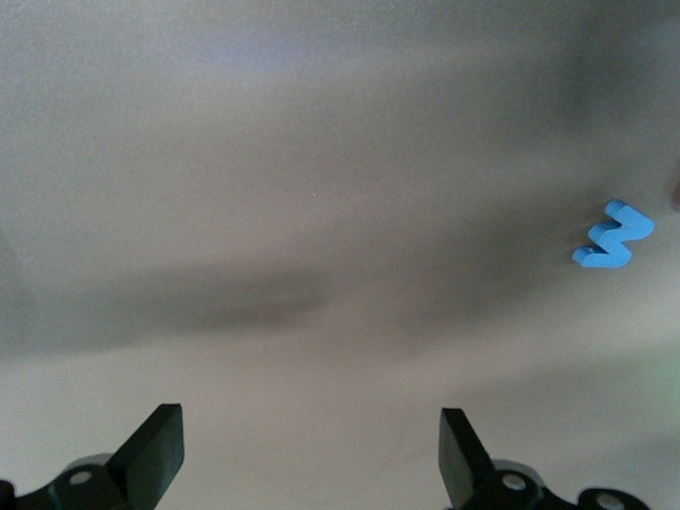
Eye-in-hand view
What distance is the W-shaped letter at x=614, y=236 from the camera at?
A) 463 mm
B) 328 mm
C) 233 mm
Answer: C) 233 mm
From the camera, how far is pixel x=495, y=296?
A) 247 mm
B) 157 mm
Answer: A) 247 mm
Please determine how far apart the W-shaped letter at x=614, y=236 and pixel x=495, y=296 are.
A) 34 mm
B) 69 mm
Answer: B) 69 mm
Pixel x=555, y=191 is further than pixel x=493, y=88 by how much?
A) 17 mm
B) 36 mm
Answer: B) 36 mm
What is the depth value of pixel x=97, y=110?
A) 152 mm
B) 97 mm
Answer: A) 152 mm
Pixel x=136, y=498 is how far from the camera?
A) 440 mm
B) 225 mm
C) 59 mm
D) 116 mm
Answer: D) 116 mm
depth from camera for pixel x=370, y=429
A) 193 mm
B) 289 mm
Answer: B) 289 mm
